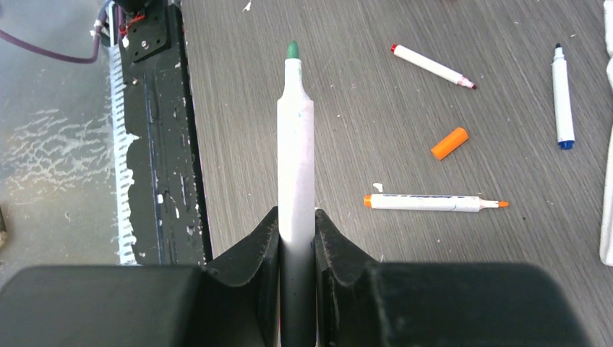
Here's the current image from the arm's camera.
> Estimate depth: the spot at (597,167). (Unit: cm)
22.9 cm.
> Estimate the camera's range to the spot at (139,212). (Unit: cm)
38.9 cm.
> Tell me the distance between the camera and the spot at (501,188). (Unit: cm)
25.0 cm.
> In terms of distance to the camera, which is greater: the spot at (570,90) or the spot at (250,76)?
The spot at (250,76).
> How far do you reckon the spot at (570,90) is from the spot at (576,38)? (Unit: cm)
4.4 cm.
